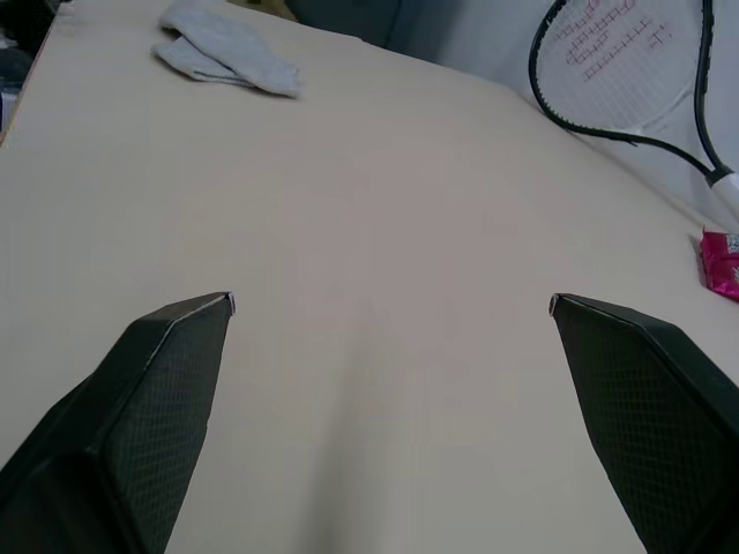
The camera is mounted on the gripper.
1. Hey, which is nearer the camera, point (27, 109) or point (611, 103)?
point (27, 109)
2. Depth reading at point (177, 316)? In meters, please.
0.076 m
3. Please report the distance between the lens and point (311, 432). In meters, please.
0.167 m
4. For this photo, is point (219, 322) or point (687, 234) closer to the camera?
point (219, 322)
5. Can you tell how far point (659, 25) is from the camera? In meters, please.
0.682 m
